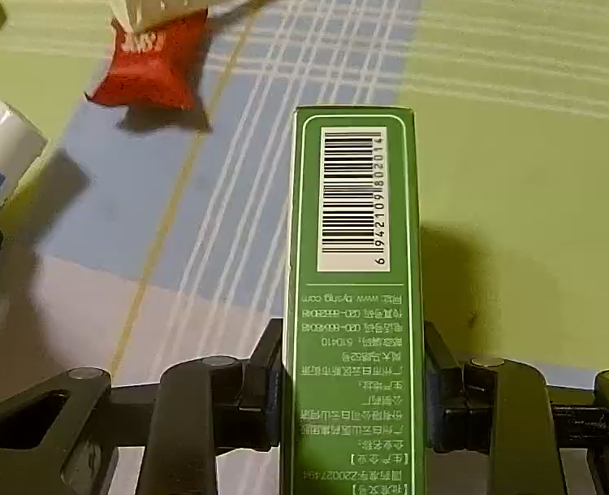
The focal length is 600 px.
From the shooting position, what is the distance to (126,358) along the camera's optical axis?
216mm

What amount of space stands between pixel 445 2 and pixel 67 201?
7.32 inches

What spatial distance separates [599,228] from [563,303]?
0.031 meters

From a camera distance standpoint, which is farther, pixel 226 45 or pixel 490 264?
pixel 226 45

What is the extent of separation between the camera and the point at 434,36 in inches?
9.55

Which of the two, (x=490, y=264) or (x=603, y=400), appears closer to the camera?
(x=603, y=400)

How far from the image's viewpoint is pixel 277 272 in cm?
21.7

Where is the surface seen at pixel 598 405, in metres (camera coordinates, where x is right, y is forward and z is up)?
(0.044, 0.083, -0.025)

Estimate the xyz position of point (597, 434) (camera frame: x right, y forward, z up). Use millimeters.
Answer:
(44, 83, -30)

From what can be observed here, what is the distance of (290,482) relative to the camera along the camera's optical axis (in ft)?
0.352

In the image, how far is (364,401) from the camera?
0.368 feet

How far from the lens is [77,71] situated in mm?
278

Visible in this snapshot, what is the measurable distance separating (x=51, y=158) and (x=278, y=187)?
0.111 metres

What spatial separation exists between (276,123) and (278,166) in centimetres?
2.0

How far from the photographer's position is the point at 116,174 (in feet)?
0.814

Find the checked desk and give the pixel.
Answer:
(514, 33)

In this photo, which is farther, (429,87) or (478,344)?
(429,87)

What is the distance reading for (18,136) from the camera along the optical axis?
0.213m

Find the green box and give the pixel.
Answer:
[352, 278]
